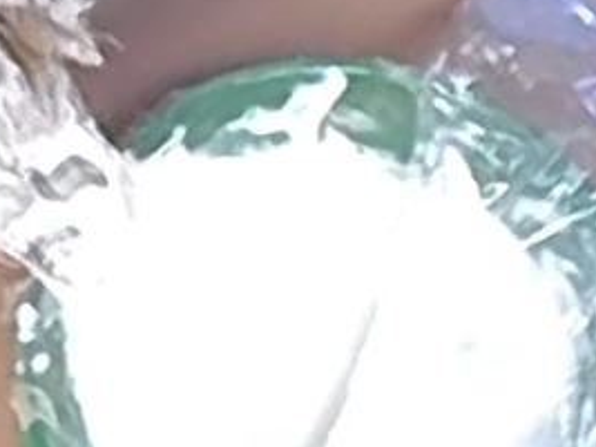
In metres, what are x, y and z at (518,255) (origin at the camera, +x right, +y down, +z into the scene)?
(0.052, 0.008, 0.372)

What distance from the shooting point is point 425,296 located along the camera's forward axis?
373 millimetres

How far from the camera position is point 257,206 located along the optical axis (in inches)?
14.75

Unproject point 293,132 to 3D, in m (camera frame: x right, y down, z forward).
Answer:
(-0.001, -0.021, 0.372)

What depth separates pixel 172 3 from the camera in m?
0.44

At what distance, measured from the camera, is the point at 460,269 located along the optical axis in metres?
0.37

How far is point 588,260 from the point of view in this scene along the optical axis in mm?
344

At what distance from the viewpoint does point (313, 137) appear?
0.37 meters

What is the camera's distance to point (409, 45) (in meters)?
0.43

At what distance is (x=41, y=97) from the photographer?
267 millimetres

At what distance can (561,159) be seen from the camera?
0.34 meters

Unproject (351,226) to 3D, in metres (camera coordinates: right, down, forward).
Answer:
(0.013, 0.001, 0.376)

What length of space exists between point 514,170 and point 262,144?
0.06 metres
